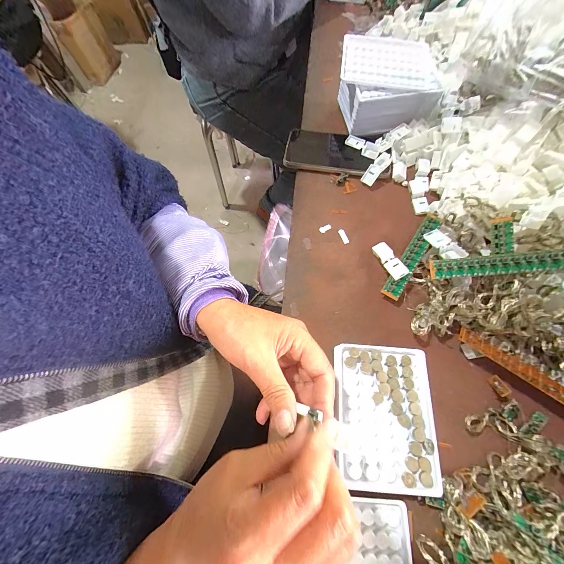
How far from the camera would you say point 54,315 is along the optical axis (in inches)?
6.45

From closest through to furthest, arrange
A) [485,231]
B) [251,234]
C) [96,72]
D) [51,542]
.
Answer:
[51,542] < [485,231] < [251,234] < [96,72]

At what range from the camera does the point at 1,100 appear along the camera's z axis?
0.14 m

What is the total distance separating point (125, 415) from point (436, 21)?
0.85 m

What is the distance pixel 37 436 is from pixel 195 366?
0.585ft

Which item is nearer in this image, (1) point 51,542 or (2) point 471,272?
(1) point 51,542

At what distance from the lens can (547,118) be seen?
1.020 ft

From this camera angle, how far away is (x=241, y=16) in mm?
525

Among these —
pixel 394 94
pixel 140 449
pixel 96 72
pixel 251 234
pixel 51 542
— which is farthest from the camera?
pixel 96 72

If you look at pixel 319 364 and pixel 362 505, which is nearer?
pixel 319 364

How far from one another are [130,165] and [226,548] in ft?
1.10

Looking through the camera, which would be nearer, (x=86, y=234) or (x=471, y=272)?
(x=86, y=234)

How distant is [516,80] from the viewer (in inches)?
12.40

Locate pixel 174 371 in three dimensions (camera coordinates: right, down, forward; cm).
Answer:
(-11.9, 9.9, 27.2)

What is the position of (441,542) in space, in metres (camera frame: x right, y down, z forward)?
(0.147, 0.240, 0.228)

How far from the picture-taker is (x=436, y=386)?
286mm

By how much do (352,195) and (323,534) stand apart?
1.233 feet

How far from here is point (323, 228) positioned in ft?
1.17

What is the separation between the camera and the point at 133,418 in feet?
0.74

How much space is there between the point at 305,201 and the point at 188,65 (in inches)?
24.13

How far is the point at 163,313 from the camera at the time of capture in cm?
22.6

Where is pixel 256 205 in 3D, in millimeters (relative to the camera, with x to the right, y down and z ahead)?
(-131, -392, 1264)

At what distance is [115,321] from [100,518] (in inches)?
5.50
